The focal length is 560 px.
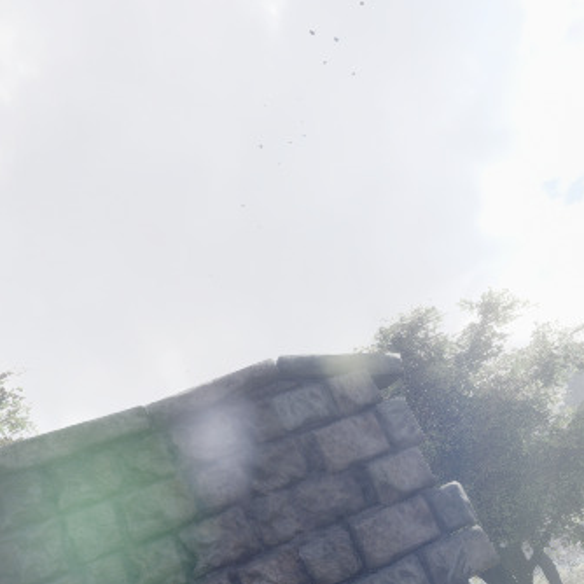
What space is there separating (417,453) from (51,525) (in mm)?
3064

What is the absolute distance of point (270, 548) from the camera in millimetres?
4123

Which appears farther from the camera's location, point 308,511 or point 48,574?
point 308,511

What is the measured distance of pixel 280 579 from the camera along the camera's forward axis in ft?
13.1

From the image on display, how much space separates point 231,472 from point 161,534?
734 millimetres

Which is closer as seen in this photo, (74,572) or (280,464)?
(74,572)

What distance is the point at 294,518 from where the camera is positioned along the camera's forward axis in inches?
169

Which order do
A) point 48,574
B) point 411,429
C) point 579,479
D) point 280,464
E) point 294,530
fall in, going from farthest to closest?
point 579,479, point 411,429, point 280,464, point 294,530, point 48,574

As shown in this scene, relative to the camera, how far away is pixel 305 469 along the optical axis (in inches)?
180

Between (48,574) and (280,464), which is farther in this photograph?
(280,464)

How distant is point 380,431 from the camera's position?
490 cm

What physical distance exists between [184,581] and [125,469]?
100 centimetres

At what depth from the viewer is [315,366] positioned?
17.0 feet

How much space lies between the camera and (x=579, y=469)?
38.9 ft

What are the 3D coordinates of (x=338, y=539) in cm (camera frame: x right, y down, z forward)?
(37, 200, 419)

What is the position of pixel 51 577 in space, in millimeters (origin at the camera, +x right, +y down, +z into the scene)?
(-1734, 2070, 3723)

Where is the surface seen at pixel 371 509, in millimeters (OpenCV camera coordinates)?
(670, 1860, 4469)

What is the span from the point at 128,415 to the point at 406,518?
2.48 m

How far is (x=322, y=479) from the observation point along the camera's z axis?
4550mm

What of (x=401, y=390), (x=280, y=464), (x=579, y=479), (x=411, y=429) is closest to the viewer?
(x=280, y=464)

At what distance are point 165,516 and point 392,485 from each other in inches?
75.2

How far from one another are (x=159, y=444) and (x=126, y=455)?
28cm

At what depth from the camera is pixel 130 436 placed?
4.46 meters
